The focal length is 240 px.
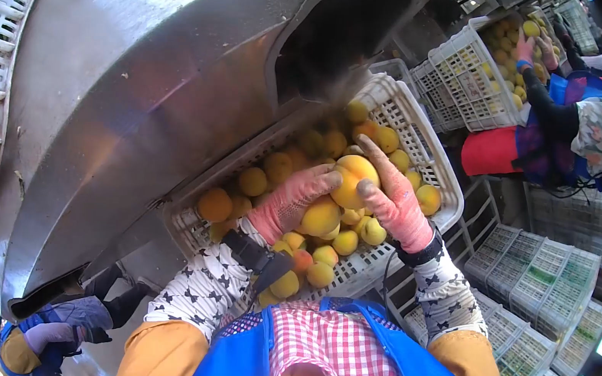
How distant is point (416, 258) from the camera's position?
290 millimetres

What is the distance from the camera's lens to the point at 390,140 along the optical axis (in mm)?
507

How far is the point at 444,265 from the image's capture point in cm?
27.9

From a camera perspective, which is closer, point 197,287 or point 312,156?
point 197,287

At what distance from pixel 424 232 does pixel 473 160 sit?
629mm

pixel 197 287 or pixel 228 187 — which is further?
pixel 228 187

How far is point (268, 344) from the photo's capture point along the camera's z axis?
6.74 inches

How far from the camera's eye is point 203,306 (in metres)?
0.265

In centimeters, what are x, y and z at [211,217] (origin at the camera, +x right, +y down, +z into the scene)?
(-19.6, 6.4, 48.6)

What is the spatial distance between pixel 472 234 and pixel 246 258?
184.3 centimetres

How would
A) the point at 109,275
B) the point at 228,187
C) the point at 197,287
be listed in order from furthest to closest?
the point at 109,275
the point at 228,187
the point at 197,287

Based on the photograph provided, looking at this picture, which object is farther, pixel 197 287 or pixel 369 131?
pixel 369 131

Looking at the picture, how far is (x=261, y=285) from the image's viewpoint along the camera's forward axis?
32.5cm

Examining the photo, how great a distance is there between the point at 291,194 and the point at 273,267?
4.43 inches

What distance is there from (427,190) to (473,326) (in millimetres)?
312

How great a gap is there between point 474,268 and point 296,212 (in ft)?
5.789

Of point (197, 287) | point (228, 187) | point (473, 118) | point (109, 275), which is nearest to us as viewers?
point (197, 287)

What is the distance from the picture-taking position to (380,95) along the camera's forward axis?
48.1 centimetres

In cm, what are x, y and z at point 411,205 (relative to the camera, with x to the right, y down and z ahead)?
(14.2, 2.2, 27.8)

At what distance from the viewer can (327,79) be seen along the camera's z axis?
1.037 ft

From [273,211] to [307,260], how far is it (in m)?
0.255

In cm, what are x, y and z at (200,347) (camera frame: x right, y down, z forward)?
(-11.1, 17.8, 20.0)

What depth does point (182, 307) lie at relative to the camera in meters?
0.251
